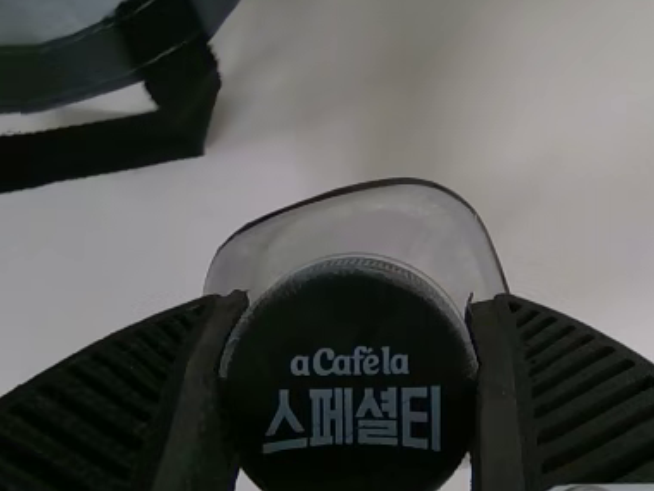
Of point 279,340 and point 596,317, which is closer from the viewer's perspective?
point 279,340

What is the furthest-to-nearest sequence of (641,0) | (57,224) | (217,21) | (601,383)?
1. (57,224)
2. (641,0)
3. (217,21)
4. (601,383)

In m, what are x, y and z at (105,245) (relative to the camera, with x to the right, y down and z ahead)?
(-0.104, 0.000, 0.334)

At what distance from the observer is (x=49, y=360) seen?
34.1 cm

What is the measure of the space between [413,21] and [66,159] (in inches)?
6.87

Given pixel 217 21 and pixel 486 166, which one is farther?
pixel 486 166

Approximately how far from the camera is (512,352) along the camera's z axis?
0.319 feet

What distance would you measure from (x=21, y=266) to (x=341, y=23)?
0.191 metres

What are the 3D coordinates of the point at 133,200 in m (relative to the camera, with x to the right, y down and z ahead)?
(-0.090, -0.021, 0.331)

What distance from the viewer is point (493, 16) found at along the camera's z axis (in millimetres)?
300

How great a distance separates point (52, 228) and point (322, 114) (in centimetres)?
14.1

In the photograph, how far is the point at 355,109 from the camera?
0.312 meters

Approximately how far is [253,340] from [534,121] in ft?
0.769

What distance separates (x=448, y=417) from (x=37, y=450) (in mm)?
53

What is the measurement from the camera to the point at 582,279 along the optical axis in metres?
0.294

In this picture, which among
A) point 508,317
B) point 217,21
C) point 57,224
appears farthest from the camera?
point 57,224

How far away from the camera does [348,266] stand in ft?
0.318

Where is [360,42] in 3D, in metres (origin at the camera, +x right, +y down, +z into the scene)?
(0.016, -0.092, 0.311)

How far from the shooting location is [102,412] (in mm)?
89

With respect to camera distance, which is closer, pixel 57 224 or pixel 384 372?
pixel 384 372

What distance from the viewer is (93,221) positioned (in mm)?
335

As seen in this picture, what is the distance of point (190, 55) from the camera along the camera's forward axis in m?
0.226

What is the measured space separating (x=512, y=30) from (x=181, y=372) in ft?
0.832
